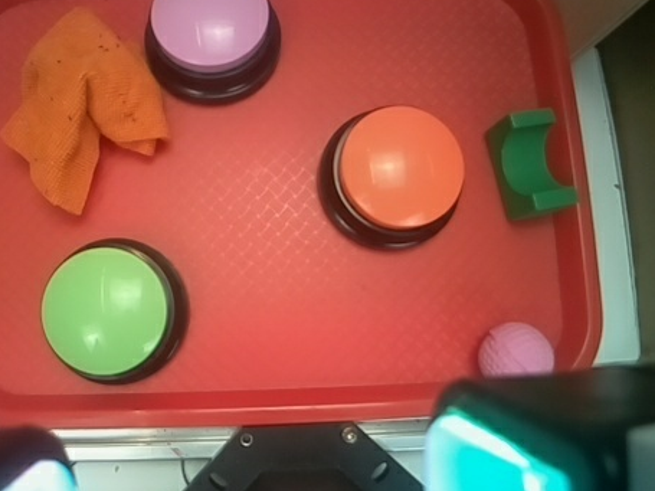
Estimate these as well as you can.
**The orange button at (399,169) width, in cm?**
7.4 centimeters

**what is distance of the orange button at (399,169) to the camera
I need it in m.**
0.271 meters

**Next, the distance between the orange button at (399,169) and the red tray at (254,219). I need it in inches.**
3.6 inches

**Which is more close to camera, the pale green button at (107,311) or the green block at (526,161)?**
the pale green button

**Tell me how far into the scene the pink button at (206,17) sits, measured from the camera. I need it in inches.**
11.1 inches

